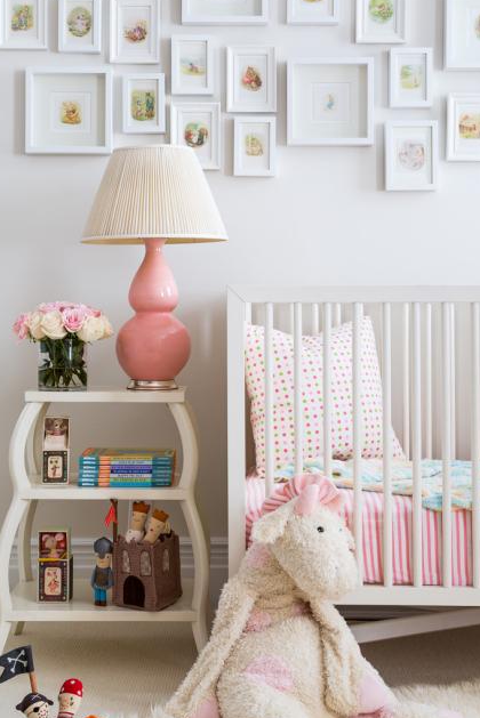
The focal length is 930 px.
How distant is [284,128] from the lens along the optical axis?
2.48 m

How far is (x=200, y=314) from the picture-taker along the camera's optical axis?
8.25ft

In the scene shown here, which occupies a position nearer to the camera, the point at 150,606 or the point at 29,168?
the point at 150,606

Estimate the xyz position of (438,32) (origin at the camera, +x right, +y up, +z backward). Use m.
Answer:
(0.54, 0.89, -2.47)

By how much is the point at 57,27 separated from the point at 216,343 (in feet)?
3.14

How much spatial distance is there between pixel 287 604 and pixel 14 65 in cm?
159

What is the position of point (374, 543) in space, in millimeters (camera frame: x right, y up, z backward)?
(272, -373, -1906)

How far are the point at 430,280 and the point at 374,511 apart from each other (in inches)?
33.0

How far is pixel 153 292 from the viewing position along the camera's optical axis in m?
2.19

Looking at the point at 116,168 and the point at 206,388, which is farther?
the point at 206,388

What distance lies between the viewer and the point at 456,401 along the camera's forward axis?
2491 millimetres

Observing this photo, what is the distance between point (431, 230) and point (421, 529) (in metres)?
0.93

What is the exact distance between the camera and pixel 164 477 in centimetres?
214

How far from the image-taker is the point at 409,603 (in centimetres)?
190

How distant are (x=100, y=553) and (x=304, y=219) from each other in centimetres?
102

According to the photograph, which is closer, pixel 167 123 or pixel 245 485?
pixel 245 485

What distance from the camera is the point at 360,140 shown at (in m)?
2.46

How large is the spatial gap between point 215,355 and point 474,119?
95 cm

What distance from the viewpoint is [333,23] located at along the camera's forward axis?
2445mm

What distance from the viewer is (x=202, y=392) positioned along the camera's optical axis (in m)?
2.53

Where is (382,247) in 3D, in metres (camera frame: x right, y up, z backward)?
(0.39, 0.30, -2.50)
